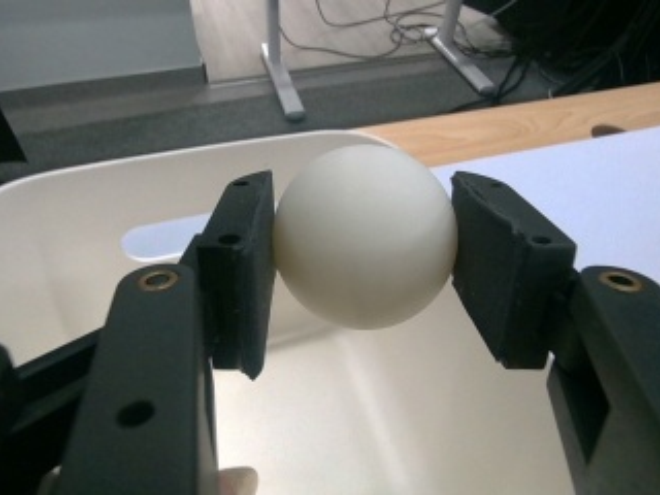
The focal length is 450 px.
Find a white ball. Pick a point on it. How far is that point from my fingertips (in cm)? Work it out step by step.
Where the fingertips would meet: at (353, 228), depth ≈ 10.8 cm
White ball: at (366, 217), depth ≈ 10.1 cm
Ahead = object depth − fingertip depth = 10.1 − 10.8 = -0.7 cm
Right of the fingertips ≈ 0.3 cm
Down from the fingertips ≈ -0.2 cm
Straight-line distance = √(ahead² + right² + down²) = √((-0.7)² + 0.3² + (-0.2)²) = 0.8 cm
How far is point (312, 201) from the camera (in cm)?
10.4
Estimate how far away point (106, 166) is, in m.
0.183
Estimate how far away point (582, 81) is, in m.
1.530
